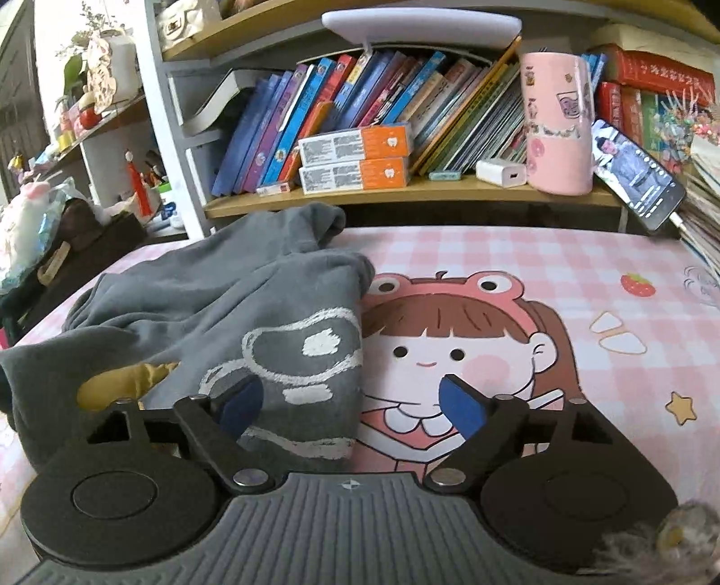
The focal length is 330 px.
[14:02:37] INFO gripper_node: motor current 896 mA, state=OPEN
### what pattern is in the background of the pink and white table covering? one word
Checked

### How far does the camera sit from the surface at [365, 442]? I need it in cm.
16.2

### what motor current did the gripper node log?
The gripper node logged a motor current of 896 mA.

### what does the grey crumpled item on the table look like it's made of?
It looks like soft, fleecy fabric.

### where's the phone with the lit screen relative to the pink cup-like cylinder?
It's right next to the pink cylinder, on its right side.

